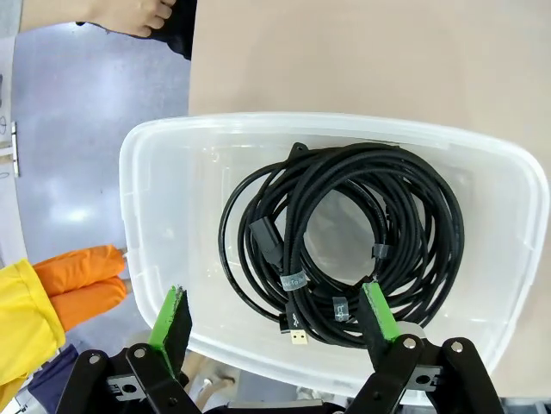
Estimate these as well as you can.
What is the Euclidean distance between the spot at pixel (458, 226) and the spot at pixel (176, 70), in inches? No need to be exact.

About 58 in

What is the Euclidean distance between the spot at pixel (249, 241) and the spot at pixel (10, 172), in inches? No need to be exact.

About 129 in

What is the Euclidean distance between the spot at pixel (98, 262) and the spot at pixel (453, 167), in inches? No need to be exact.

About 54 in

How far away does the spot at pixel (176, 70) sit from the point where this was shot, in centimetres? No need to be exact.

About 135 cm

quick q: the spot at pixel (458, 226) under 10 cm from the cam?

No

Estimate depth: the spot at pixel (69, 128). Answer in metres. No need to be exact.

About 1.73 m

